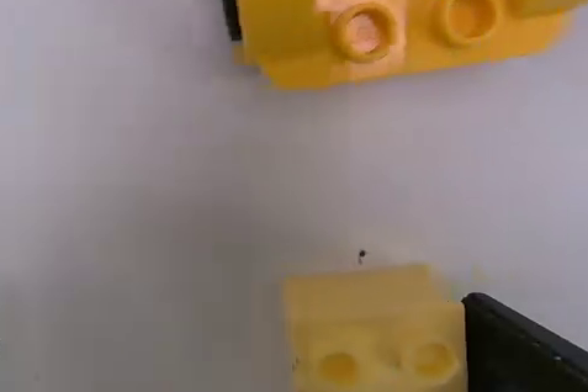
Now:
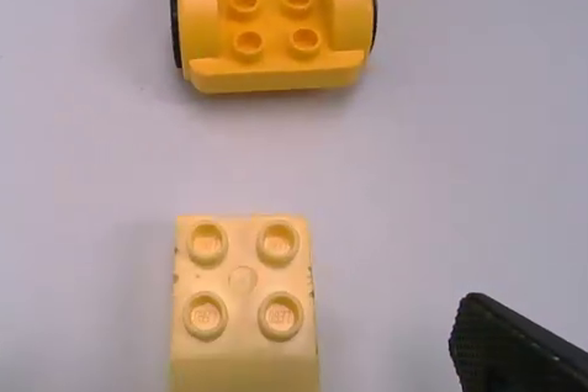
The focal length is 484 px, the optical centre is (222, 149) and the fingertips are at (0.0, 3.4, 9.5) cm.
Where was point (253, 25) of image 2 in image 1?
out of view
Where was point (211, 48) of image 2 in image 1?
[296, 40]
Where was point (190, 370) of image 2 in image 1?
out of view
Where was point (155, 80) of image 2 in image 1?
[197, 42]
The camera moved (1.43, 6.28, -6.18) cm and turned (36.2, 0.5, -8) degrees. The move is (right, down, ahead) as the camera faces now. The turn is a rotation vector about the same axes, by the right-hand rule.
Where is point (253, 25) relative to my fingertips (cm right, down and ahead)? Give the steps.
Match in image 1: out of view, so can't triangulate
Depth ≈ 14.2 cm
Right of the camera = (x − centre x) × depth ÷ focal length = (253 − 222) × 14.2 ÷ 484 = 0.9 cm
Down from the camera = (y − centre y) × depth ÷ focal length = (25 − 149) × 14.2 ÷ 484 = -3.6 cm
Offset = (right, down, depth) − fingertips = (0.9, -3.6, 14.2) − (0.0, 3.4, 9.5) = (0.9, -7.0, 4.7) cm
Would closing now pinch that exact spot? no
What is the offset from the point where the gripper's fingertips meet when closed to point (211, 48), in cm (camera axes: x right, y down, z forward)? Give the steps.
Match in image 1: (296, 40)
Lens distortion: small
With the camera's turn undone = (296, 40) rotated by (-36.2, -0.5, 8) degrees = (289, 371)
Shift in y = 371 − 48 = 323 px
Pixels from centre = 371 − 149 = 222 px
Depth = (focal length × move down − pixels from centre × move ahead) ÷ shift = (484 × 6.28 − 222 × (-6.18)) ÷ 323 = (3039.52 − (-1371.96)) ÷ 323 = 4411.48 ÷ 323 = 13.7 cm
Right of the camera = (x − centre x) × depth ÷ focal length = (211 − 222) × 13.7 ÷ 484 = -0.3 cm
Down from the camera = (y − centre y) × depth ÷ focal length = (48 − 149) × 13.7 ÷ 484 = -2.9 cm
Offset = (right, down, depth) − fingertips = (-0.3, -2.9, 13.7) − (0.0, 3.4, 9.5) = (-0.3, -6.3, 4.2) cm
Would closing now pinch that exact spot? no
